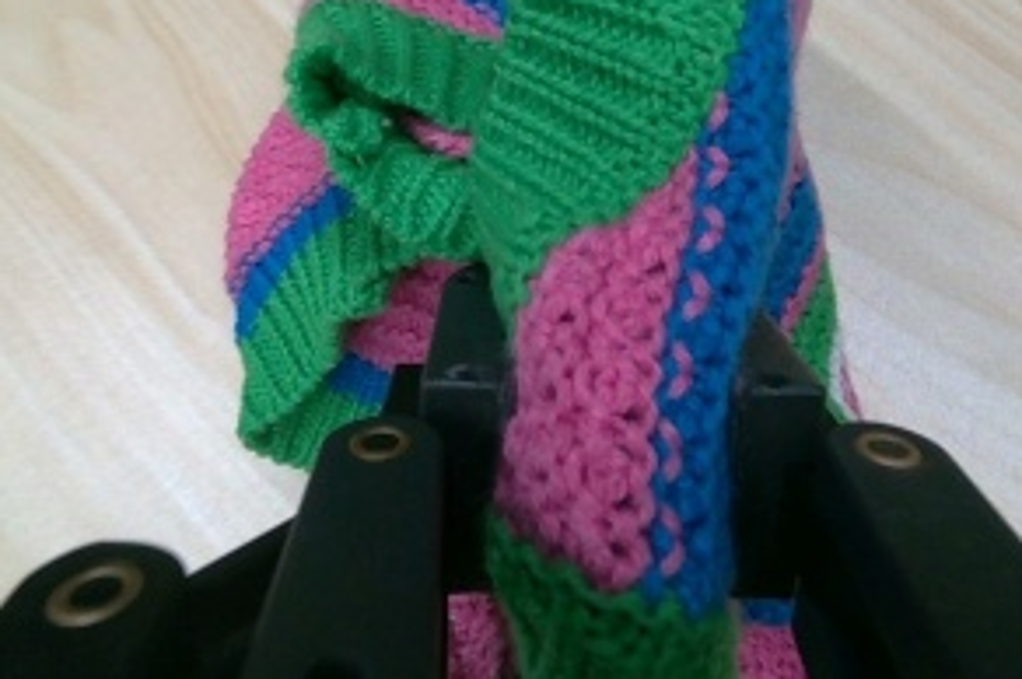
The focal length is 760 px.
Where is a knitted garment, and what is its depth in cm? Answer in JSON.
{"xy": [533, 124], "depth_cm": 8.4}
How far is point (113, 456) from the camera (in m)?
0.173
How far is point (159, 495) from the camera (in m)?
0.169
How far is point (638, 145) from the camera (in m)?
0.078
